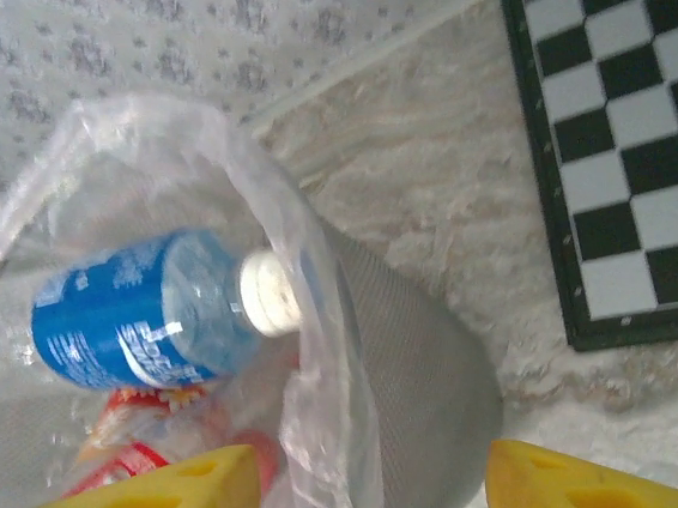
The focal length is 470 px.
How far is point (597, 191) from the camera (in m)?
0.341
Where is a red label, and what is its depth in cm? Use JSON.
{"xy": [135, 460], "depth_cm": 14.8}
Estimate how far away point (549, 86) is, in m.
0.376
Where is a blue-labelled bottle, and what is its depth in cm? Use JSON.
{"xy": [173, 310], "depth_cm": 16.1}
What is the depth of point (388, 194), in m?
0.478
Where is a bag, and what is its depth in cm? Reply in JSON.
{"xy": [362, 476], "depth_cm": 12.8}
